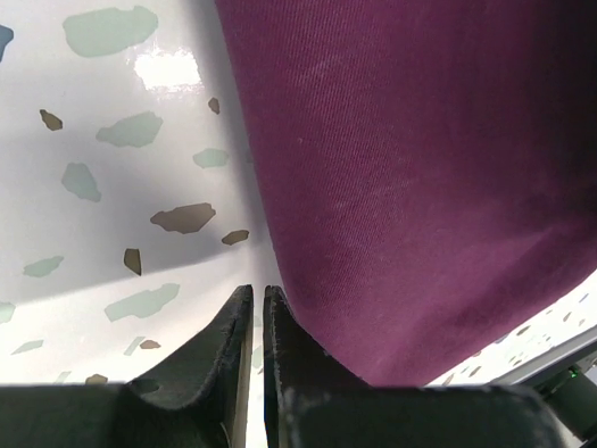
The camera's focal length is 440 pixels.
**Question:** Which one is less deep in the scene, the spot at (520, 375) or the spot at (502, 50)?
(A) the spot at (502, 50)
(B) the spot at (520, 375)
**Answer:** A

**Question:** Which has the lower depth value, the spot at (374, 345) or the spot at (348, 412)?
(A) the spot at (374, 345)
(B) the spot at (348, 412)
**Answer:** B

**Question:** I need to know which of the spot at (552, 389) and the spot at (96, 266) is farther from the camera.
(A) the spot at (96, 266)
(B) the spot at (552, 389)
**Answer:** B

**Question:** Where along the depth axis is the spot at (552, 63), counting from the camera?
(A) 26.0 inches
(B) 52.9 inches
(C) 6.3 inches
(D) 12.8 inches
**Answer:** C

